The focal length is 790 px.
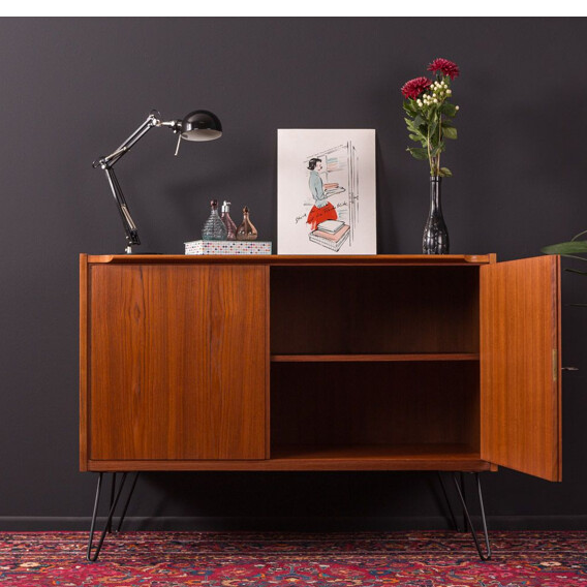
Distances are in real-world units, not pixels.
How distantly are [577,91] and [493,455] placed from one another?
1.61 metres

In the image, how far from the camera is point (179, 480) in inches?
129

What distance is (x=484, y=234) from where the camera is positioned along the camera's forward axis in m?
3.30

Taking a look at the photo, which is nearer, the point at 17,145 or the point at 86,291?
the point at 86,291

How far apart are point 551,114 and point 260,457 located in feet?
6.16

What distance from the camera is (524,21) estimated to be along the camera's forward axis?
3.35 m

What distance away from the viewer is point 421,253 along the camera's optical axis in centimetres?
327

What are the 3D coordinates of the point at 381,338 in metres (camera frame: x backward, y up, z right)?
(-3.28, -0.19, 0.37)

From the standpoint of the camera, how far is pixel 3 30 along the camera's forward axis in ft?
11.1

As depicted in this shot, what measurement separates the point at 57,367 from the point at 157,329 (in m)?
0.73

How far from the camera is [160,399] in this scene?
2.80 meters

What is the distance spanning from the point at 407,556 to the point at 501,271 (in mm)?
1104

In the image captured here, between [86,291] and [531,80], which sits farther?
[531,80]

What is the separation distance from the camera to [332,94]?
3.35 m

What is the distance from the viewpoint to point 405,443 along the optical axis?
3224 millimetres

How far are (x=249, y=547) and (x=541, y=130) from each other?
208cm

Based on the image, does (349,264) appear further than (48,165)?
No

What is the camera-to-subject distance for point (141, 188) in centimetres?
334

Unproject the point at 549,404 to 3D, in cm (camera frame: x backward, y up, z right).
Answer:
(-242, -34, 79)

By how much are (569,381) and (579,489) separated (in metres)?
0.45

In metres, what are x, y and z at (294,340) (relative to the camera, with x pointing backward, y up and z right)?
(-3.28, -0.20, 0.00)
